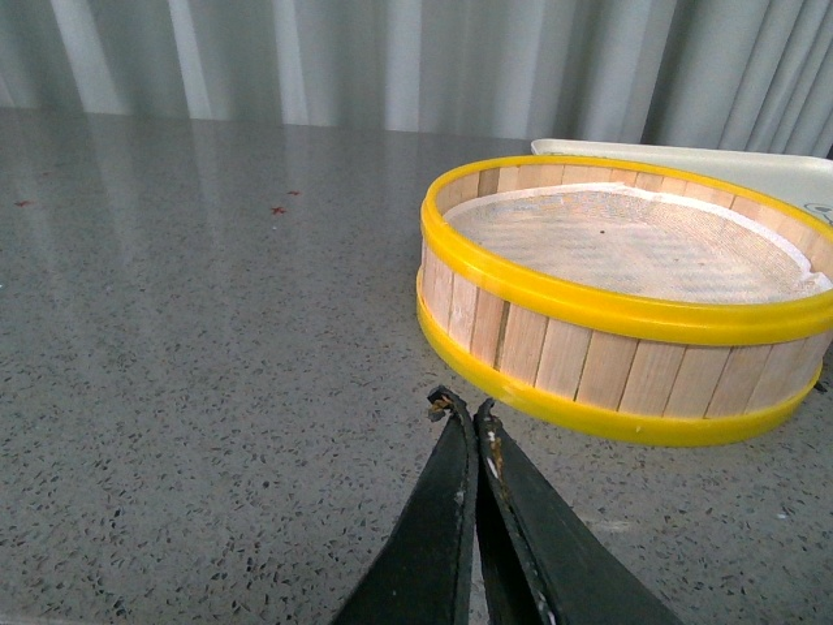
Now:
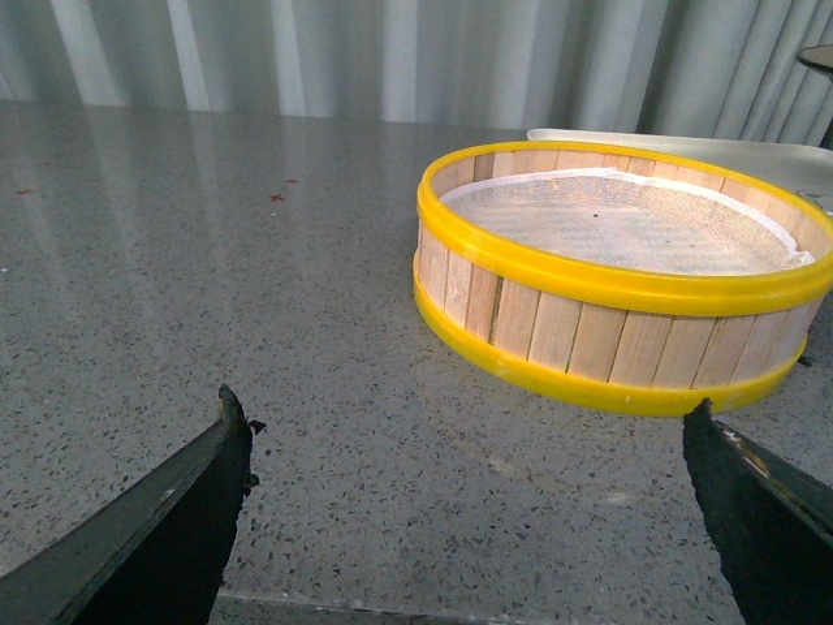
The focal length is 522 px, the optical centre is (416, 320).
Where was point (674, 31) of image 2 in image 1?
[680, 42]
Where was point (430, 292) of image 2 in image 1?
[434, 313]
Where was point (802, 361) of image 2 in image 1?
[818, 387]
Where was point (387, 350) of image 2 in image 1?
[389, 374]
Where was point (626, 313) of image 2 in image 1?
[637, 341]
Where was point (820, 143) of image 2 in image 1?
[828, 153]
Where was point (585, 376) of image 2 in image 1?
[594, 405]
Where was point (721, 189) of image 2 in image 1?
[731, 206]
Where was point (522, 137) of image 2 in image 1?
[527, 148]
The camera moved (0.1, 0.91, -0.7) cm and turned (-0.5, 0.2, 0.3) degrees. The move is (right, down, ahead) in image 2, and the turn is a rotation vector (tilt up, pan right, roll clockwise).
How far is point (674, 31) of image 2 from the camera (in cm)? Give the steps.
Same point in image 1: (680, 42)
Lens distortion: small
Without the rotation = (680, 42) rotated by (0.5, -0.2, -0.3) degrees = (677, 35)
Shift in y = 35 - 31 = 4 px, too small to triangulate
Depth by eye ≈ 67.7 cm
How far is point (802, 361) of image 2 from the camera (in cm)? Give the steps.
Same point in image 1: (818, 387)
Lens distortion: small
Without the rotation = (818, 387) rotated by (0.5, -0.2, -0.3) degrees = (815, 380)
Shift in y = 380 - 361 = 19 px
Pixels from centre = 380 - 320 = 60 px
Depth = (focal length · move down - pixels from centre · move ahead) / shift = (522 · 0.91 - 60 · (-0.7)) / 19 = (475.02 - (-42)) / 19 = 517.02 / 19 = 27.2 cm
